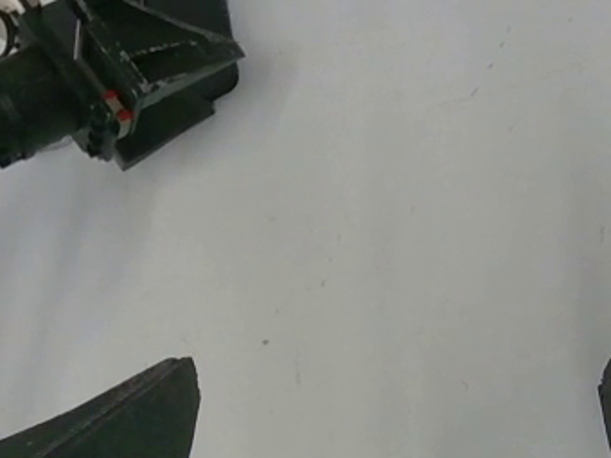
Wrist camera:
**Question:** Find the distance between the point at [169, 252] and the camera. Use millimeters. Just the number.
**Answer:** 546

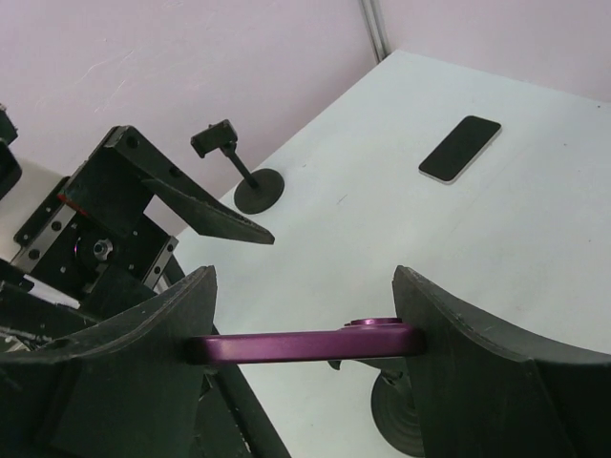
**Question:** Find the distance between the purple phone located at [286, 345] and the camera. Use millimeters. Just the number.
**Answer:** 102

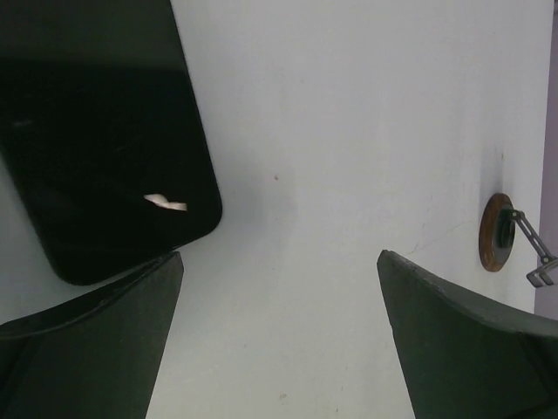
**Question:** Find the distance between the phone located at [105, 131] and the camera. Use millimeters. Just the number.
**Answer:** 127

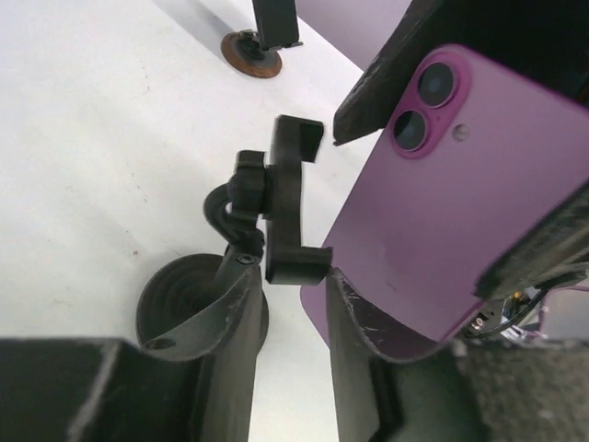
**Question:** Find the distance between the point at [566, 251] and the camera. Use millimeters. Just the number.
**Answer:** 92

